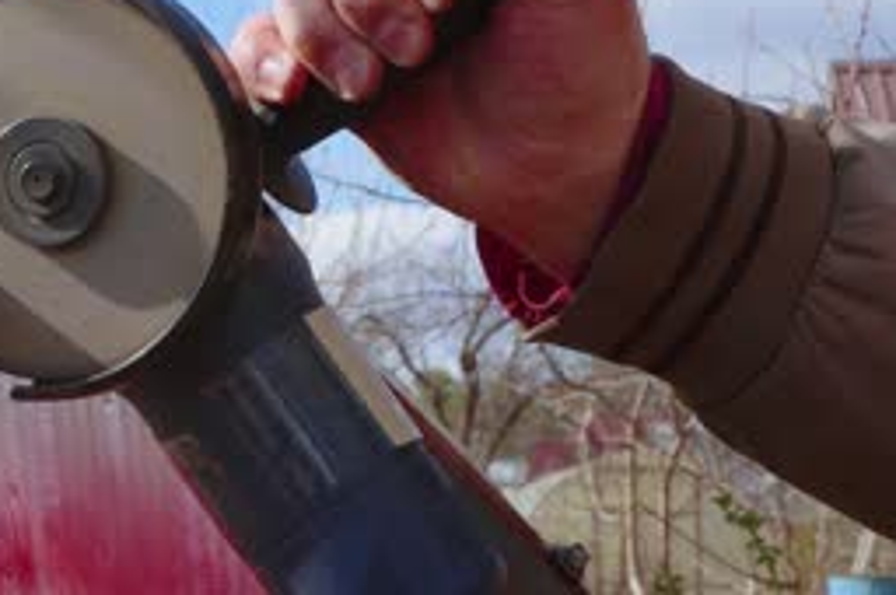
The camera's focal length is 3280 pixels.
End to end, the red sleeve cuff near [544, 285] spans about 101 millimeters.
